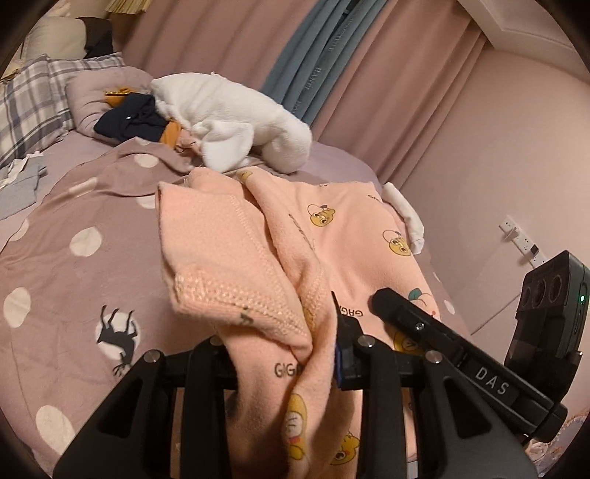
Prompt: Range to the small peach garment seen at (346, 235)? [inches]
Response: 6.7 inches

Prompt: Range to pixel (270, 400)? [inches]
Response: 2.4 inches

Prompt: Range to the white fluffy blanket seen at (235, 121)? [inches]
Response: 21.7 inches

